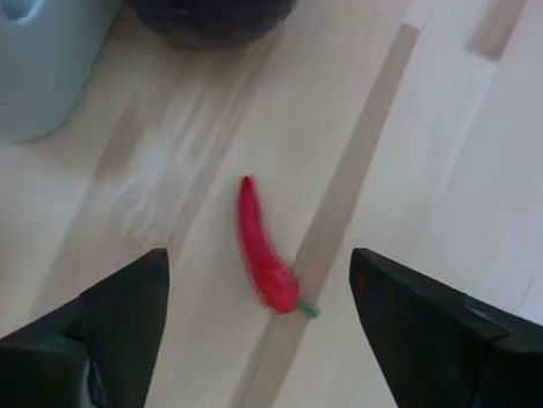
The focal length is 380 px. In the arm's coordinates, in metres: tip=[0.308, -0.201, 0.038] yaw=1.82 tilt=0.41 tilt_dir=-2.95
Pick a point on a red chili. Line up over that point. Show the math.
Red chili: pixel (265, 251)
Spot straight below the gripper: (249, 257)
Error right in the image: about 0.007 m
Error up in the image: about 0.002 m
Image right, in the arm's axes = (cos(yaw), sin(yaw)) = (cos(1.82), sin(1.82)) = (-0.247, 0.969)
Image up, in the arm's axes = (-sin(yaw), cos(yaw)) = (-0.969, -0.247)
Move = error right * image right + error up * image up = 0.007 * (-0.247, 0.969) + 0.002 * (-0.969, -0.247) = (-0.004, 0.006) m
New position = tip + move = (0.308, -0.201) + (-0.004, 0.006) = (0.304, -0.195) m
Distance to move = sqrt((-0.004)^2 + 0.006^2) = 0.007 m
Already lined up (within 0.02 m)? 0.007 < 0.02, so yes
